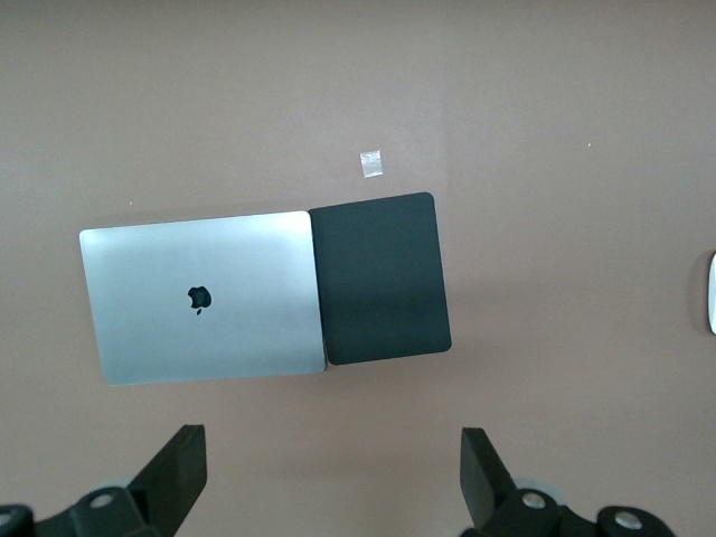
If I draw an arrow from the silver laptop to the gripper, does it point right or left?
right

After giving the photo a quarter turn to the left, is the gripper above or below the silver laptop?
above

